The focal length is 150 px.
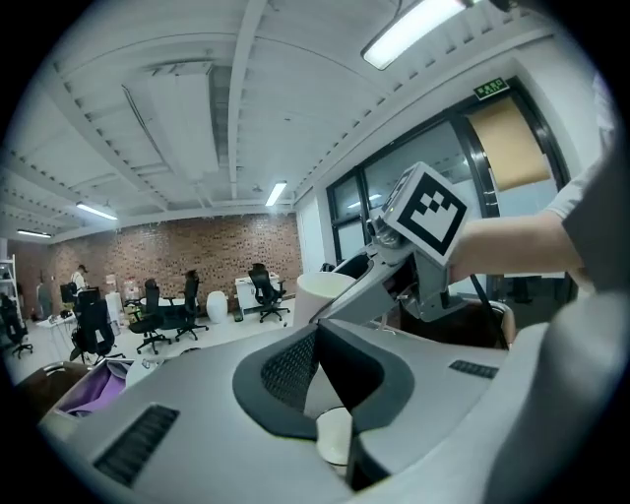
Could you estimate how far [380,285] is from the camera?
0.116 metres

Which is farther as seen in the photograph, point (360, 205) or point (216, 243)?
point (216, 243)

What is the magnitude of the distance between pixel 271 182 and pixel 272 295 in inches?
96.38

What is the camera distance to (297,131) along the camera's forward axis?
1740 mm

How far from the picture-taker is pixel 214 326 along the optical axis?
254.2 cm

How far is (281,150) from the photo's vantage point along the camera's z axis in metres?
2.095

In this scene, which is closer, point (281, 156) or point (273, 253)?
point (281, 156)

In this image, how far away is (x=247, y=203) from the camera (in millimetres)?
3434

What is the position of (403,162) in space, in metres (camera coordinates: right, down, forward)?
(1.222, -1.246, 1.773)

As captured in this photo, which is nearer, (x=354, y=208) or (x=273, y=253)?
(x=354, y=208)

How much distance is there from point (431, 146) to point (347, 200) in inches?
70.41

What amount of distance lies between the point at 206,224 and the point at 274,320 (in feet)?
9.271

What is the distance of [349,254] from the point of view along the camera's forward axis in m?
3.042

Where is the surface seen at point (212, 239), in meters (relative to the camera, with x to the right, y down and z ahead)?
(-2.610, -0.259, 3.244)

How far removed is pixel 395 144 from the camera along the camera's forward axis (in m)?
1.740

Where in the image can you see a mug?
(335, 434)

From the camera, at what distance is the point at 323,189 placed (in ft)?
10.703

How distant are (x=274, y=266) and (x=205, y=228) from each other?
2.039m
